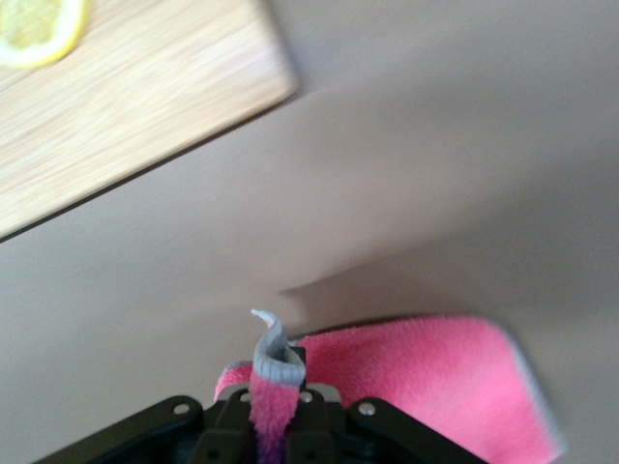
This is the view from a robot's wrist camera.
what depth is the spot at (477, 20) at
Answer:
approximately 15.6 centimetres
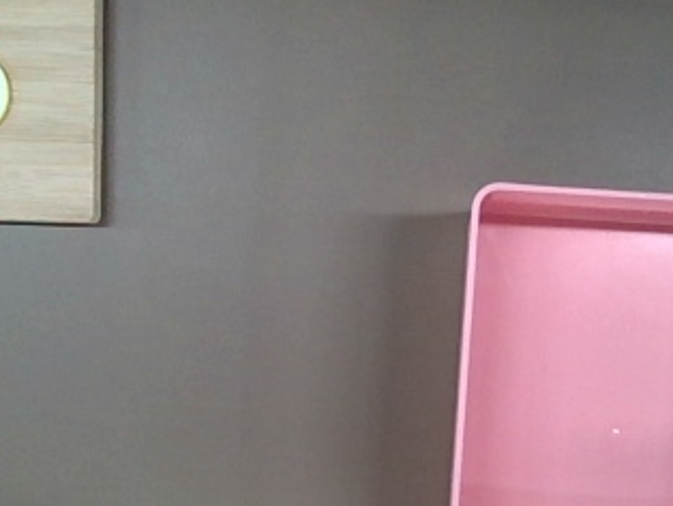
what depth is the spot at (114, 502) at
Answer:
approximately 58.2 centimetres
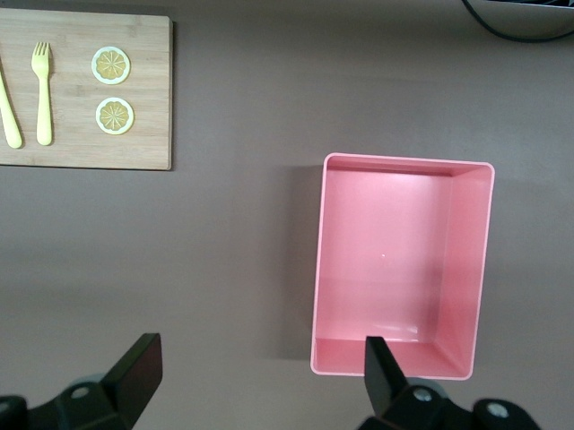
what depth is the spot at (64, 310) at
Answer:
approximately 59.2 centimetres
